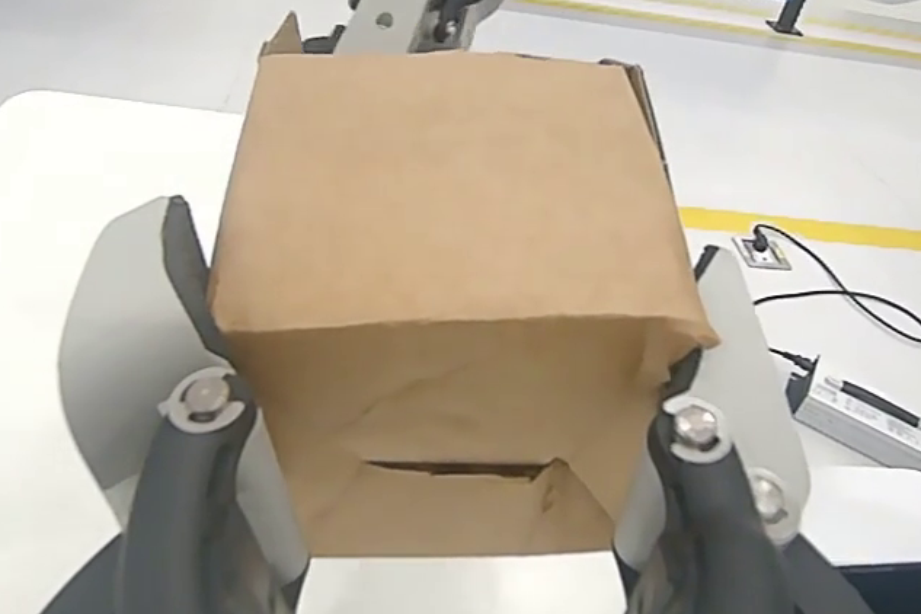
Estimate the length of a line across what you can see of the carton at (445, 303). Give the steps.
Actual size ≈ 7.1 cm
Edges: (210, 303), (700, 303)
Size in the image = 700 - 210 = 490 px
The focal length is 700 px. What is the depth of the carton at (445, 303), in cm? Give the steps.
Distance from the camera = focal length × actual size / size in the image = 700 × 7.1 / 490 = 10.1 cm
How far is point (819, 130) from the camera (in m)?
2.36
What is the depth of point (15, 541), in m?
0.32
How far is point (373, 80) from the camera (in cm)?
12.6
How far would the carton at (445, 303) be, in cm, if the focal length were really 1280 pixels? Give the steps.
Distance from the camera = focal length × actual size / size in the image = 1280 × 7.1 / 490 = 18.5 cm
